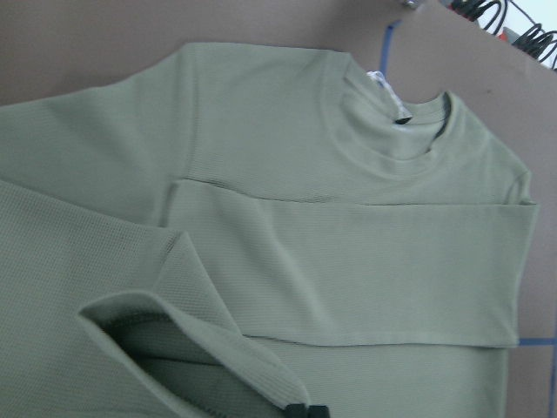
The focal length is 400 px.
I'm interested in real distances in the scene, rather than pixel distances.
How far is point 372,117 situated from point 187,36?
206mm

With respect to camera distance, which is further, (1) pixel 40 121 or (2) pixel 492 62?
(2) pixel 492 62

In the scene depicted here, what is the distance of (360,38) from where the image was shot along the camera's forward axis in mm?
431

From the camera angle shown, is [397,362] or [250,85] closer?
[250,85]

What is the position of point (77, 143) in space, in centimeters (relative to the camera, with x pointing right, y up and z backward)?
(-14.8, 5.0, -29.6)

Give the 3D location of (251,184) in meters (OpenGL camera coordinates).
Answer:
(-0.025, 0.024, -0.361)

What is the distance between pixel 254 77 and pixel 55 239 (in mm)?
213

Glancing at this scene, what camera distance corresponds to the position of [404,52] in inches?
18.18

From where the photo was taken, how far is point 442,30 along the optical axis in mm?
495

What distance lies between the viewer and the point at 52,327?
0.915ft

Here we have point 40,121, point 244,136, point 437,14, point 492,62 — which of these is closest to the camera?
point 40,121

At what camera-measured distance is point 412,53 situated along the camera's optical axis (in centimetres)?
46.9

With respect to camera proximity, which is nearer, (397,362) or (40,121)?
(40,121)

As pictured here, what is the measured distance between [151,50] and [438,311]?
404 millimetres

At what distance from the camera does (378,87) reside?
1.444 ft

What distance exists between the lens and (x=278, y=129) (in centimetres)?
37.8

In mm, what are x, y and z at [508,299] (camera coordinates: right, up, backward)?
(301, -115, -529)

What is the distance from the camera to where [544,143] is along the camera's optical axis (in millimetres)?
600

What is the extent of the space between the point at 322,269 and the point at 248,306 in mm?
84

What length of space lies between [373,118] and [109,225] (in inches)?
11.24

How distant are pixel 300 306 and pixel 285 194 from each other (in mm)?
105

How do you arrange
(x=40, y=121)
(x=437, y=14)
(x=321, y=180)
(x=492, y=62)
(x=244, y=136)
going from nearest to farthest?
(x=40, y=121), (x=244, y=136), (x=321, y=180), (x=437, y=14), (x=492, y=62)

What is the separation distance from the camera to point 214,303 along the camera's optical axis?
0.27 meters
